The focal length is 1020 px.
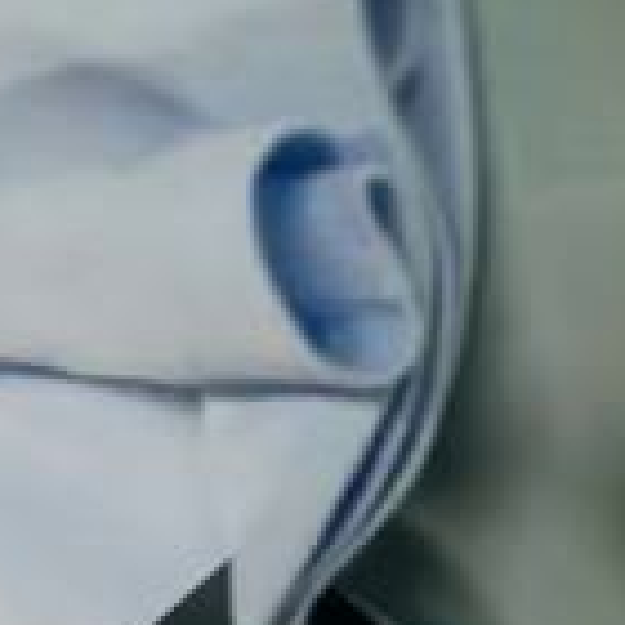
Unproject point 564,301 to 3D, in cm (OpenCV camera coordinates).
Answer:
(3.3, -0.1, 13.7)

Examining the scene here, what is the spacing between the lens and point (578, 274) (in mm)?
134

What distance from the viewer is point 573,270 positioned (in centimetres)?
13.5

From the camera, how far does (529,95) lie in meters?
0.128

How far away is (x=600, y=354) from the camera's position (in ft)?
0.450

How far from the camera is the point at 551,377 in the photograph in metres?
0.144

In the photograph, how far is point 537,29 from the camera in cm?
12.4

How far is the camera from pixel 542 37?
124mm

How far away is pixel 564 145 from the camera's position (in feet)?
0.419

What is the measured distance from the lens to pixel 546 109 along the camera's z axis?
0.127 m

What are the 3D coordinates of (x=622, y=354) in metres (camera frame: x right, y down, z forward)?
(0.040, 0.006, 0.135)

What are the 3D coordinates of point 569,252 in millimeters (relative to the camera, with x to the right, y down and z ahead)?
(33, -8, 134)
